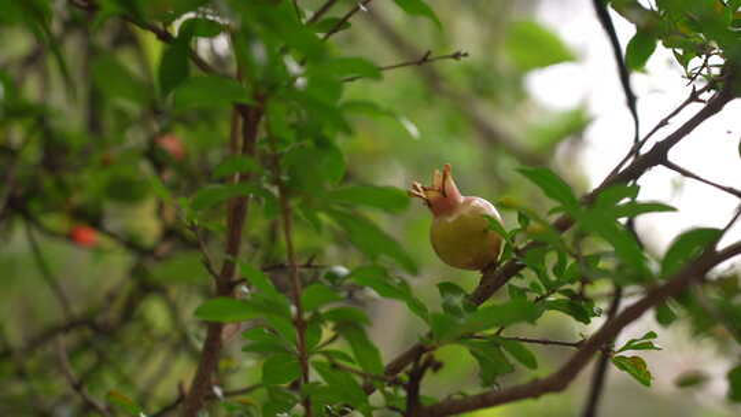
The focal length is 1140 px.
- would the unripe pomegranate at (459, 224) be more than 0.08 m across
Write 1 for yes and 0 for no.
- 0
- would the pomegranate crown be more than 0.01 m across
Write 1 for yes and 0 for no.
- 1
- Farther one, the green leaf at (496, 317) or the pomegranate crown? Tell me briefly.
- The pomegranate crown, by depth.
